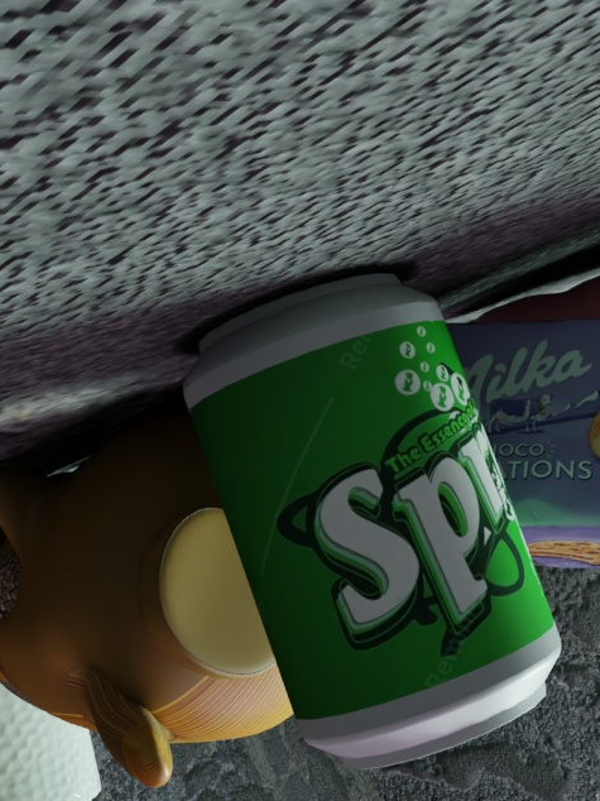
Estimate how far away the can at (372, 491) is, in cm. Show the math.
Endpoints: (294, 294), (453, 746)
True size ≈ 15.4 cm
Apparent size = √((453 - 294)² + (746 - 294)²) = 479 px
Focal length ≈ 1160 px
Distance from the camera = focal length · true size / apparent size = 1160 · 15.4 / 479 = 37.3 cm
